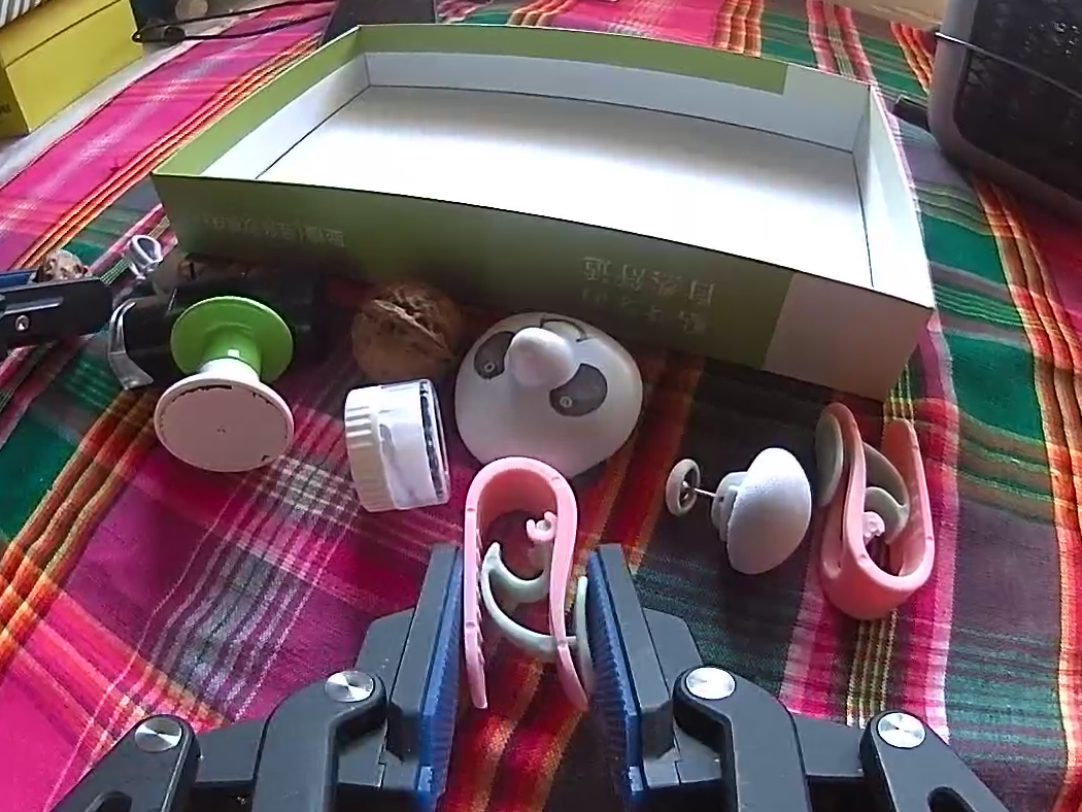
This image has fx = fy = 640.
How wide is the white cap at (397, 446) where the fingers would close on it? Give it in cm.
2.0 cm
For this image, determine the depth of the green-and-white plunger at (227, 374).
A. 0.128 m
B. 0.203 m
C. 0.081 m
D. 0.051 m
A.
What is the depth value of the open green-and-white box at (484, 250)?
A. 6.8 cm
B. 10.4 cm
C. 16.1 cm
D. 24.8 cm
C.
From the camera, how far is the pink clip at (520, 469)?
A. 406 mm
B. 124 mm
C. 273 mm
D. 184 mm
B.
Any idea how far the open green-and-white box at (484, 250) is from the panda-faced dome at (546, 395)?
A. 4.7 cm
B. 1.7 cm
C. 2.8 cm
A.
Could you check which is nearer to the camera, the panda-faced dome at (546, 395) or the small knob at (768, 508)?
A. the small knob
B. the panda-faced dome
A.
